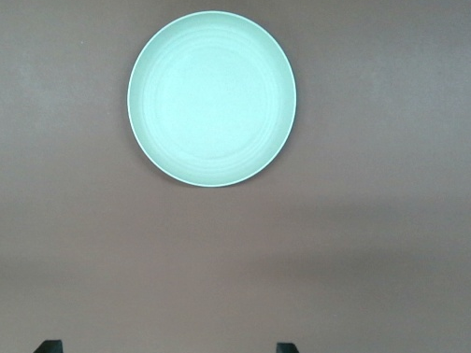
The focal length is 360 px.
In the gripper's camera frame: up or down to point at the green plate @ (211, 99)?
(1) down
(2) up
2
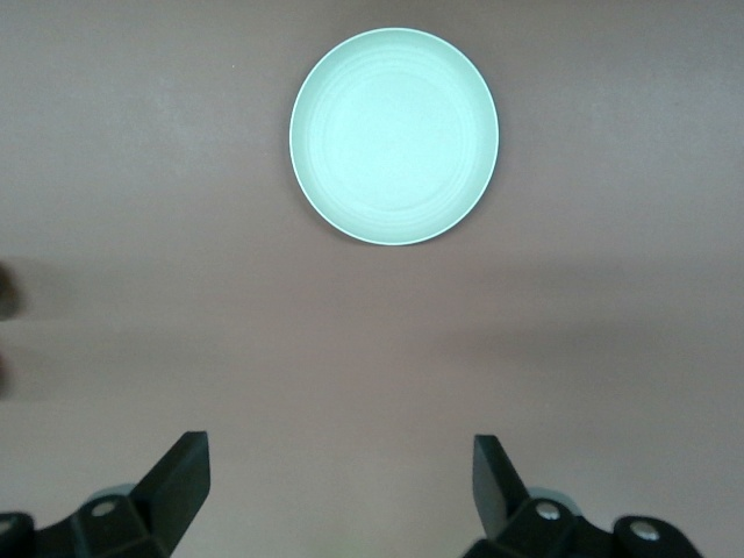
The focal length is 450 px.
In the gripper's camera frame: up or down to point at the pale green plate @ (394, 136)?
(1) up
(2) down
1
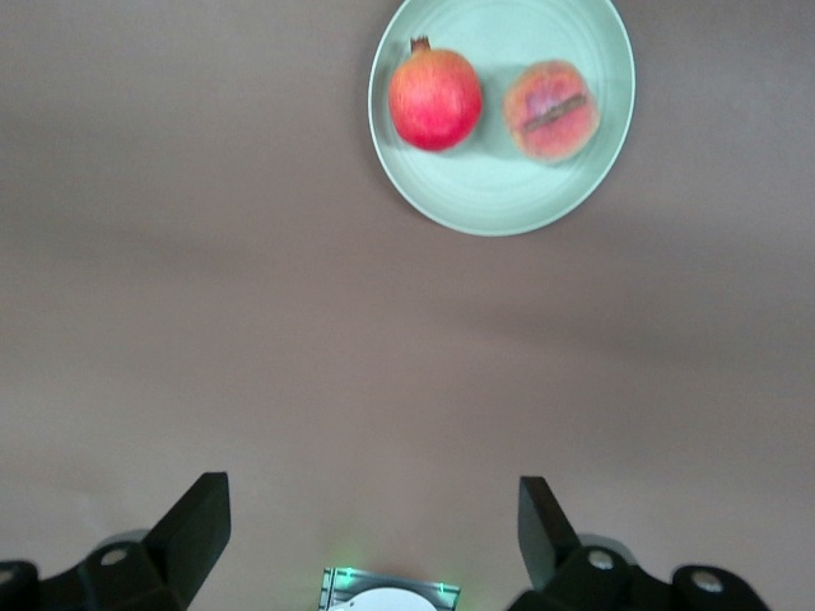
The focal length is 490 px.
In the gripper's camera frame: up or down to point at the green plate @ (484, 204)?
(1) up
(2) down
1
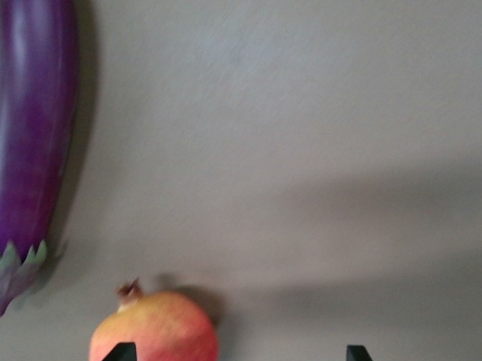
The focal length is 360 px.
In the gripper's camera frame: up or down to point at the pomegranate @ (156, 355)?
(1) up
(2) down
2
